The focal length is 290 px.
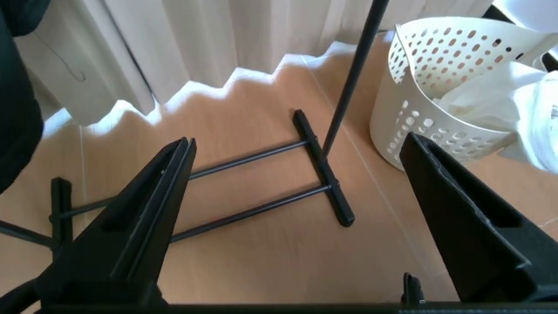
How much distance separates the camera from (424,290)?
74.7cm

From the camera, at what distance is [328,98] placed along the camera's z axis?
1.057m

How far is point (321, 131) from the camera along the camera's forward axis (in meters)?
0.983

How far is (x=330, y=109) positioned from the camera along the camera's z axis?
1032 millimetres

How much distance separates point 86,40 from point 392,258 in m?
1.011

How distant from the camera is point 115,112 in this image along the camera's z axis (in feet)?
3.279

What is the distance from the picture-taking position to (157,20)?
0.772 m

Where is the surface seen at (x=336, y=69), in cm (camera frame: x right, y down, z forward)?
(24.1, -35.3, 113.7)

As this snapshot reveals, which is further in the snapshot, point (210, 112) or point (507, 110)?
point (210, 112)

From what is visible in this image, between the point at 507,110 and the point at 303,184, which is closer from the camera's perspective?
the point at 507,110

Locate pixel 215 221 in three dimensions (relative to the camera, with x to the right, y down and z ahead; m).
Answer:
(-0.173, 0.181, 0.805)

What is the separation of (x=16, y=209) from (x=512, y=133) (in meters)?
1.292

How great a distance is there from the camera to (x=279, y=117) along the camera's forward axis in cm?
101.1

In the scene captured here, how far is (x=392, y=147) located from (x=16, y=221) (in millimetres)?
1111

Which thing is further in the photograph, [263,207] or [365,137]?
[365,137]

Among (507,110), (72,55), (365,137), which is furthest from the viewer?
(365,137)

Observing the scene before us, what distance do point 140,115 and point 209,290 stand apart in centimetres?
63.7

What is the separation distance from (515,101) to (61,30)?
3.493 ft

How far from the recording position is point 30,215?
32.10 inches

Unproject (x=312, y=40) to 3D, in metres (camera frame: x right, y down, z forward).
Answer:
(0.134, -0.438, 1.063)

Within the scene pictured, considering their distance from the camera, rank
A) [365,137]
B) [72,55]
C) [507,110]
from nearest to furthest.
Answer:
[507,110], [72,55], [365,137]

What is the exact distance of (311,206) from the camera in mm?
849

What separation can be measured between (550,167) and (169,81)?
3.368 feet
